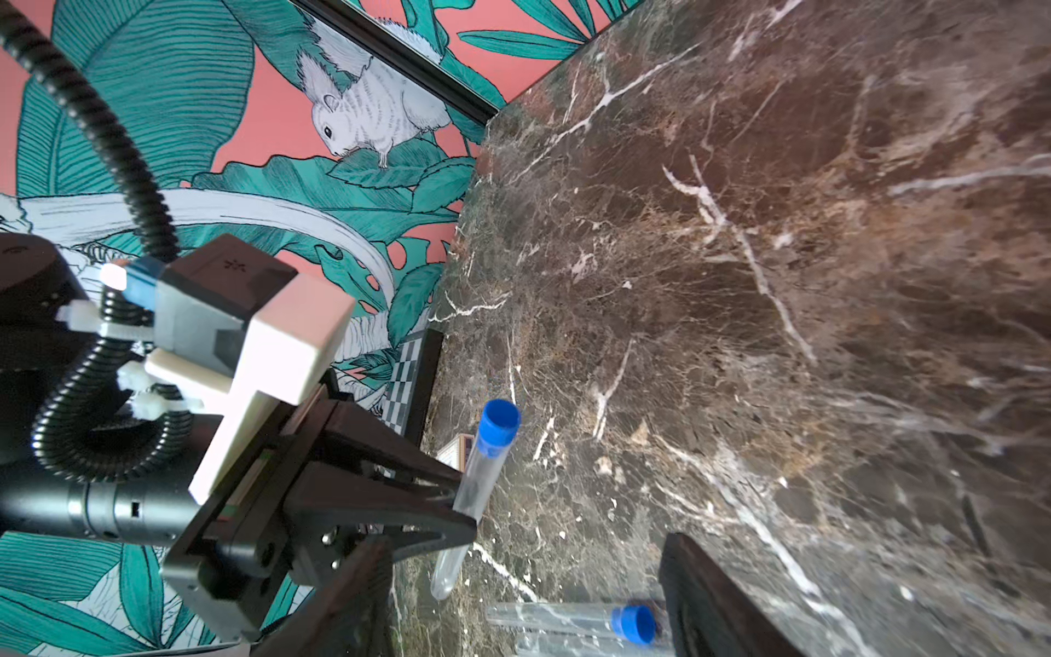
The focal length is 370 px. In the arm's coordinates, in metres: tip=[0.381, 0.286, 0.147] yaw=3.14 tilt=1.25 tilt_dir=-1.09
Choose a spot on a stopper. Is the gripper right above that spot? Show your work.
Stopper: pixel (633, 623)
Where the gripper would land: (769, 560)
Error right in the image ≈ -0.069 m
Error up in the image ≈ -0.026 m
Image right, in the arm's axes = (cos(yaw), sin(yaw)) = (cos(3.14), sin(3.14)) = (-1.000, 0.002)
Image up, in the arm's axes = (-sin(yaw), cos(yaw)) = (-0.002, -1.000)
Move = error right × image right + error up × image up = -0.069 × (-1.000, 0.002) + (-0.026) × (-0.002, -1.000) = (0.069, 0.026) m
Target = tip + move = (0.381, 0.286) + (0.069, 0.026) = (0.450, 0.312) m
Distance to move = √(0.069² + 0.026²) = 0.074 m
Lined up (within 0.02 m)? 0.074 ≥ 0.02, so no
